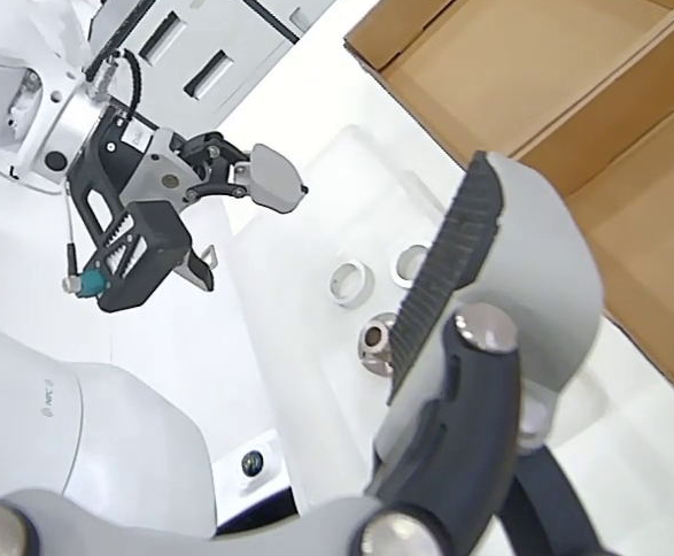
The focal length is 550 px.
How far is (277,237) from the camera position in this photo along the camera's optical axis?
0.700 metres

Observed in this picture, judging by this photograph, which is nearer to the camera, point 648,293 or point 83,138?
point 83,138

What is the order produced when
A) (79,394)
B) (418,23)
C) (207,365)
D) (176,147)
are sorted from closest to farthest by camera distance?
1. (176,147)
2. (79,394)
3. (418,23)
4. (207,365)

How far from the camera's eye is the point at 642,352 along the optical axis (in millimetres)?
394

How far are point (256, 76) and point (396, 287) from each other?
696mm

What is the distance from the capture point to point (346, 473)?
1.641 ft

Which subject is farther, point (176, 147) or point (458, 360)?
point (176, 147)

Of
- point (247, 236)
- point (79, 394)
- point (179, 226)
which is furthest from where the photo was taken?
point (247, 236)

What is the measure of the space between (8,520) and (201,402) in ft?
5.833

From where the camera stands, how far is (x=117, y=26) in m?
0.918

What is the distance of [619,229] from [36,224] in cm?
393.9

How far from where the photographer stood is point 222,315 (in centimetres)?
188.6

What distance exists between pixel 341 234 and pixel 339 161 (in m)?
0.112

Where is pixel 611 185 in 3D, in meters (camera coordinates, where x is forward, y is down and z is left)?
(0.462, -0.072, -0.206)

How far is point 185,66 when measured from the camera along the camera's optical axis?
0.997 metres

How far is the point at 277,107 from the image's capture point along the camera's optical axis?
839 mm

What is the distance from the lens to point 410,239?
1.858 ft

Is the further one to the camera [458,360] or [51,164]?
[51,164]

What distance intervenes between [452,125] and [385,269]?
165 millimetres

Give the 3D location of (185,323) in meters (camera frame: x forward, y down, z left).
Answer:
(2.003, 0.172, 0.563)

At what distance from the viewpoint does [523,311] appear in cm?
8.9

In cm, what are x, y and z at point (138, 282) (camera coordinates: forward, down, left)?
(29.8, 0.4, 11.2)

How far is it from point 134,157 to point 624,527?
0.373m
